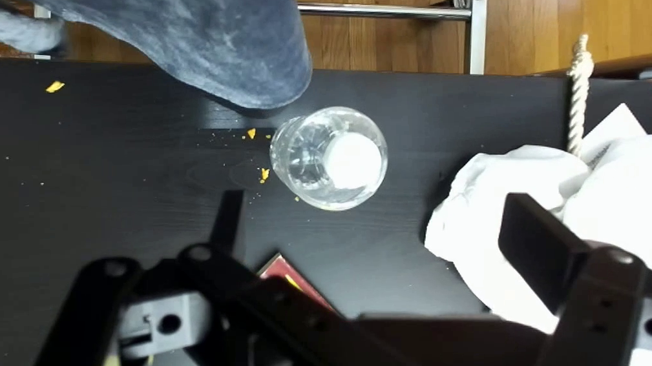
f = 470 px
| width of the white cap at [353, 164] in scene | 3.1 centimeters |
